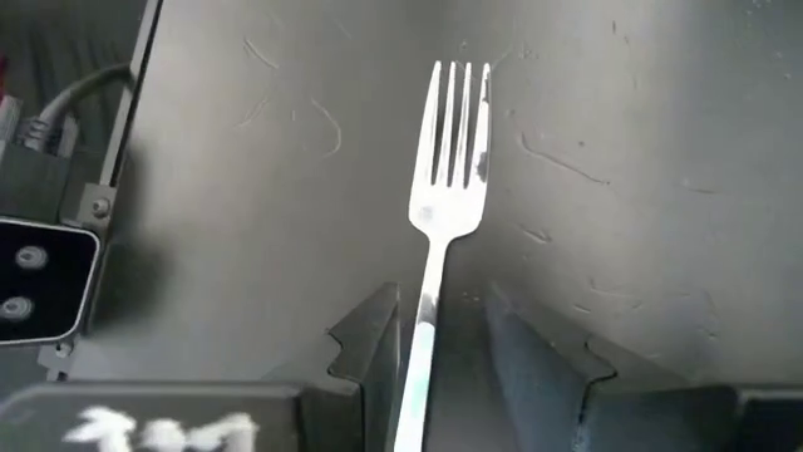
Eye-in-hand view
Which gripper-frame move puts the fingers right at the fork? Give it in inches.
Answer: Right 0.2 inches, then up 0.6 inches, then forward 1.6 inches.
